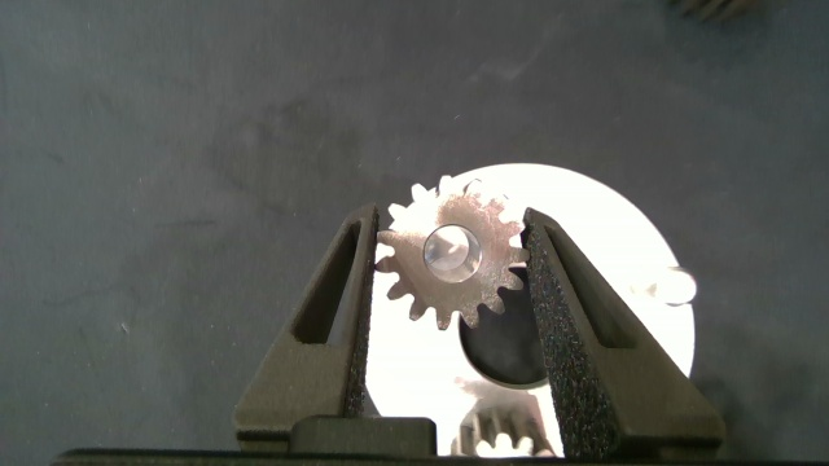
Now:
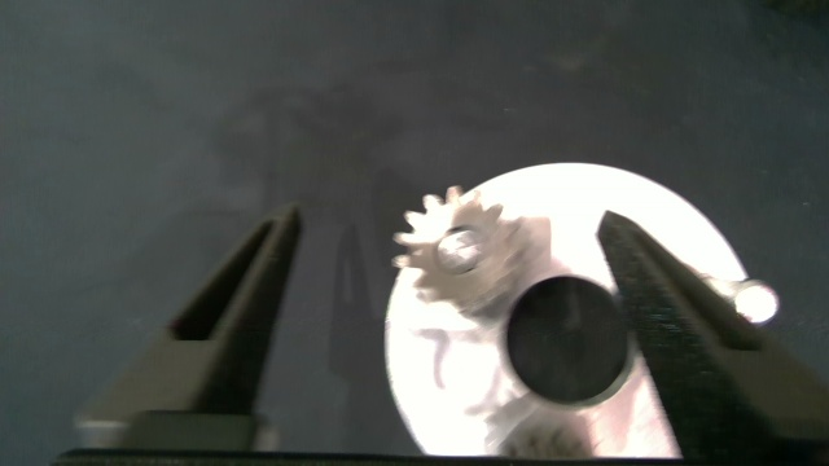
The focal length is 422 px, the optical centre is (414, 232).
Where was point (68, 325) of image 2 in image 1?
[55, 333]
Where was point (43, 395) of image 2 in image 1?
[33, 400]
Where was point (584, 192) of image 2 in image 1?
[527, 189]
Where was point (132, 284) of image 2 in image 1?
[115, 291]
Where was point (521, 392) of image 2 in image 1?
[476, 375]
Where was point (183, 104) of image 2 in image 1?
[158, 122]
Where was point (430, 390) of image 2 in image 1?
[394, 376]
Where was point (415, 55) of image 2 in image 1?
[370, 70]
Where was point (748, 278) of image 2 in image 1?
[676, 264]
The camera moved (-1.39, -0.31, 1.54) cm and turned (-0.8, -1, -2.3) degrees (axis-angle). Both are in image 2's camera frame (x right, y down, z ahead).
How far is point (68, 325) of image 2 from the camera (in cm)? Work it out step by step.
Match in image 1: (55, 333)
Lens distortion: small
Without the rotation = (55, 333) rotated by (0.8, 1, 2.3) degrees = (65, 311)
Parallax in y = 311 - 325 = -14 px
Pixels from centre = 311 - 232 = 79 px
Depth = (focal length * move down - pixels from centre * move ahead) / parallax = (422 * (-0.31) - 79 * 1.54) / (-14) = (-130.82 - 121.66) / (-14) = -252.48 / (-14) = 18.0 cm
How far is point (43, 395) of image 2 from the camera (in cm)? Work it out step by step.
Match in image 1: (33, 400)
Lens distortion: small
Without the rotation = (33, 400) rotated by (0.8, 1, 2.3) degrees = (42, 376)
Parallax in y = 376 - 395 = -19 px
Pixels from centre = 376 - 232 = 144 px
Depth = (focal length * move down - pixels from centre * move ahead) / parallax = (422 * (-0.31) - 144 * 1.54) / (-19) = (-130.82 - 221.76) / (-19) = -352.58 / (-19) = 18.6 cm
